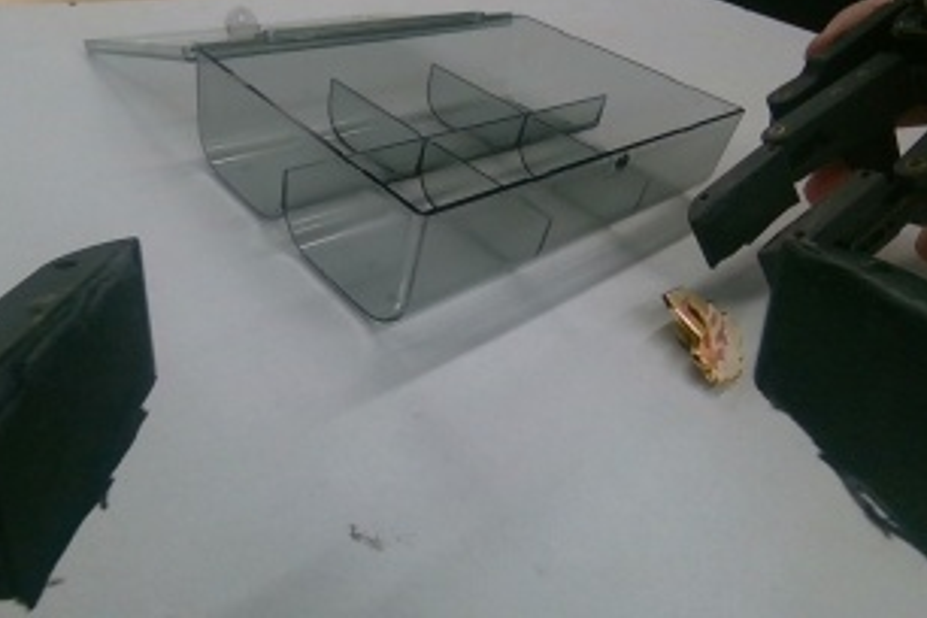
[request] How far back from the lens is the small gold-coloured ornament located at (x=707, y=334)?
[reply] I'd say 8.0 inches.
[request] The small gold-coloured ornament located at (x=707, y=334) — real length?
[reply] Estimated 1.3 inches.
